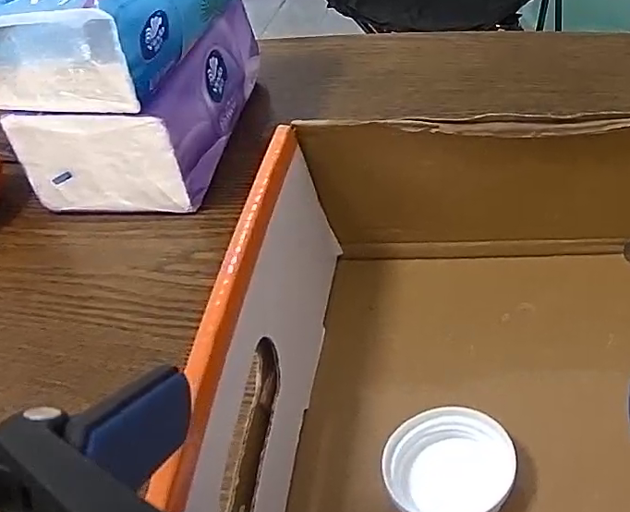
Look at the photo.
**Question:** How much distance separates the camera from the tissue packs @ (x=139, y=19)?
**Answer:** About 11.1in

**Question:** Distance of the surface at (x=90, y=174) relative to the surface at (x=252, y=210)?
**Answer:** About 6.1in

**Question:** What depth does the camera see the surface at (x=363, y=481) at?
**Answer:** About 8.8in

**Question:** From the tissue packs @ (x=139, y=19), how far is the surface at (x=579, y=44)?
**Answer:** About 10.8in

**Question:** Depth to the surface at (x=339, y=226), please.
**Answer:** About 11.4in

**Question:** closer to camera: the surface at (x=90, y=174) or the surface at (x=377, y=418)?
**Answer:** The surface at (x=377, y=418)

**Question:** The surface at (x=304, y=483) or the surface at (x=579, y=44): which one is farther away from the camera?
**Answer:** The surface at (x=579, y=44)

